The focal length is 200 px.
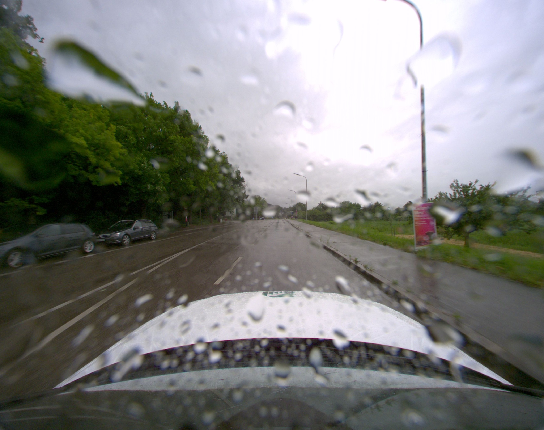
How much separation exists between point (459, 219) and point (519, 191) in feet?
13.4

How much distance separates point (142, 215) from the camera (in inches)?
873

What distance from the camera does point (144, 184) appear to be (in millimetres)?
15750

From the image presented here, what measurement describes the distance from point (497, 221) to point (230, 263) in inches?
837

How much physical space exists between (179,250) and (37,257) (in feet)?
15.0

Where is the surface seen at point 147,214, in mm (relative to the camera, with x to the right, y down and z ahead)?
(-15403, 109, 24368)

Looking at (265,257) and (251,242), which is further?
(251,242)

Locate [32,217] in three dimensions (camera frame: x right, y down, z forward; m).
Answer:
(-17.11, 0.29, 14.31)

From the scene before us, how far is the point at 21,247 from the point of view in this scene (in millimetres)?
6774

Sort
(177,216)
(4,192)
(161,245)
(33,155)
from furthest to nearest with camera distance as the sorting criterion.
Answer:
(177,216)
(4,192)
(33,155)
(161,245)

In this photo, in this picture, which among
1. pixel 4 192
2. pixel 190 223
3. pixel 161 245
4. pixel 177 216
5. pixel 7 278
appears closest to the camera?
pixel 7 278

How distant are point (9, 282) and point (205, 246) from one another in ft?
20.1

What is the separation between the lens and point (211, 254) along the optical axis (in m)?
7.95

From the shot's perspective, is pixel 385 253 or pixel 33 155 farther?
pixel 33 155

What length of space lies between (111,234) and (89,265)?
5.34m

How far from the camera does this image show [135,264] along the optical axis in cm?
655

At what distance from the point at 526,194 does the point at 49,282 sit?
2877cm

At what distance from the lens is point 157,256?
7.93 meters

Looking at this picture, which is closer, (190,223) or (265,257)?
(265,257)

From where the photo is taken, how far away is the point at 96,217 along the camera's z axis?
17.6 m

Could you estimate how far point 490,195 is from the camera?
16702 mm

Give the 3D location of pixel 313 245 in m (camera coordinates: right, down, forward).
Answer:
(1.87, 1.54, 10.16)

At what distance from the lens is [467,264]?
498 centimetres
